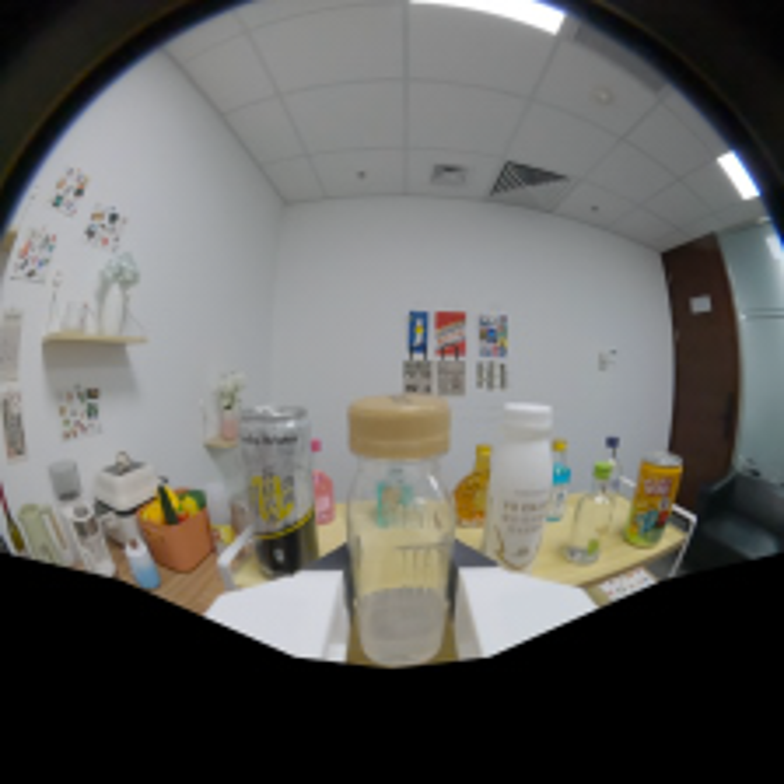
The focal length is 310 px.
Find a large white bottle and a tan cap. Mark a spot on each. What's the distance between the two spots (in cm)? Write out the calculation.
Large white bottle: at (519, 470), depth ≈ 20.3 cm
Tan cap: at (390, 425), depth ≈ 8.9 cm
Difference in the image plane ≈ 10.4 cm
Depth difference = 20.3 − 8.9 = 11.4 cm
Distance = √(difference in the image plane² + depth difference²) = √(10.4² + 11.4²) = 15.4 cm
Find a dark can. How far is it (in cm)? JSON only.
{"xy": [274, 439], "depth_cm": 19.3}
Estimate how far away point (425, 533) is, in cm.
9.2
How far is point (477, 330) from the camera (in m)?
1.990
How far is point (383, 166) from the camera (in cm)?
156.1
